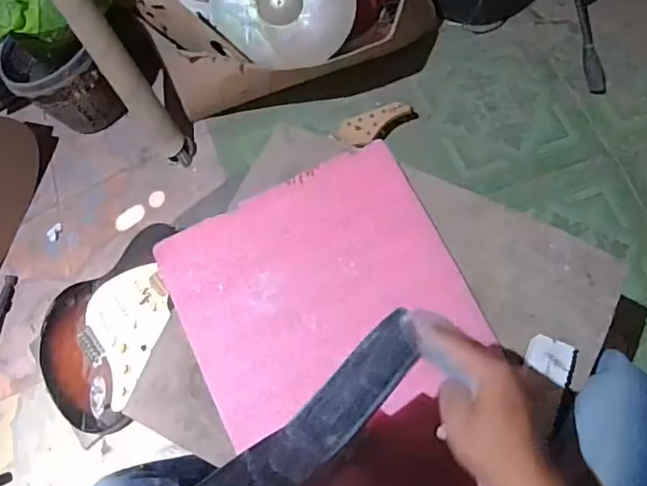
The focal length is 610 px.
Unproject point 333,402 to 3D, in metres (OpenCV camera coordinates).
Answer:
(0.007, 0.111, 0.411)

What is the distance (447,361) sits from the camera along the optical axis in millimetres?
440

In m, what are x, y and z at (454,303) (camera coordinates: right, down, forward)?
(0.156, 0.070, 0.705)

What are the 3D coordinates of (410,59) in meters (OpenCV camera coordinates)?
(0.194, -0.418, 1.317)

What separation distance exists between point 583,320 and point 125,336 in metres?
0.827

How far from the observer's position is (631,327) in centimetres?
104.3

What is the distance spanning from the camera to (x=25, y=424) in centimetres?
113.1

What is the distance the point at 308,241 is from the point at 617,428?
422 millimetres

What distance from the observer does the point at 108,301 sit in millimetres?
1152

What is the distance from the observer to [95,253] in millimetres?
1254

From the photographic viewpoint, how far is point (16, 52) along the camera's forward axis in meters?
1.229

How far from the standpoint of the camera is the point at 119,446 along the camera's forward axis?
108.4 cm

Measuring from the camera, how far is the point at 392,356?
431 mm

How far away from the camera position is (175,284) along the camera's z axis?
0.751 m

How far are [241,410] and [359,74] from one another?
33.30 inches
